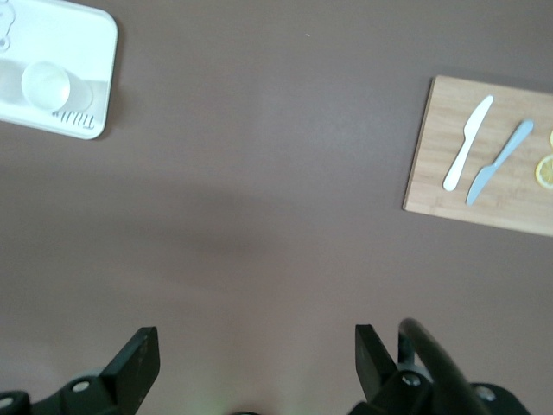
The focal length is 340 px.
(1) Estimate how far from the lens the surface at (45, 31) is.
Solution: About 22.9in.
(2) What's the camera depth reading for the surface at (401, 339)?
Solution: Its depth is about 4.5in.
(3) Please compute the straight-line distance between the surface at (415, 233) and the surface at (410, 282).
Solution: 3.8in
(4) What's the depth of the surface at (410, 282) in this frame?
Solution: The depth is 25.3in.
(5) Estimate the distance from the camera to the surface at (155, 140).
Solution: 24.1in or so.
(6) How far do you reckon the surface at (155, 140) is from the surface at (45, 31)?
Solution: 10.4in or so.
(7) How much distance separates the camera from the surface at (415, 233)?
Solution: The camera is 24.7in from the surface at (415, 233).
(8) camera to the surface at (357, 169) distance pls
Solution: About 24.1in.
